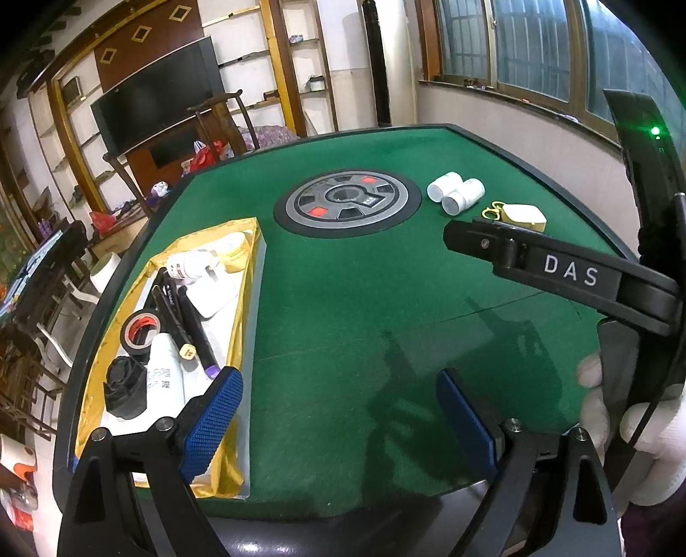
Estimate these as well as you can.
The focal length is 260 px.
Quick one: depth of the green table @ (x=343, y=300) in mm? Leave out the unit.
Answer:
249
Estimate the distance between the camera and the spot at pixel (x=458, y=353). Measure in mm. Leave out the unit.
Answer:
195
Looking at this photo, what's the depth of the spot at pixel (x=394, y=241) in mm? Leave out the unit.
Answer:
298
Depth reading at the spot at pixel (x=191, y=450) in mm? Leave out the unit.
Answer:
62
At what distance from the camera does the spot at pixel (x=369, y=457) appear in mm? Leave out the unit.
Answer:
152
the depth at the spot at pixel (x=353, y=274) in mm? Leave out the unit.
Answer:
270
